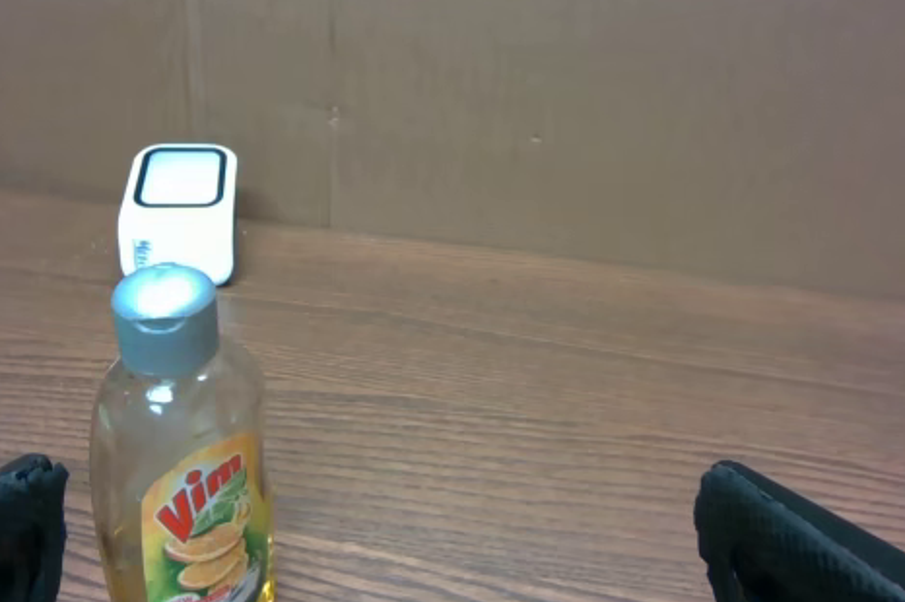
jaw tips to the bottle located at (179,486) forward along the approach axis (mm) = 83
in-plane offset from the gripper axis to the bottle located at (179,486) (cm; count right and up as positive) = -7, -8
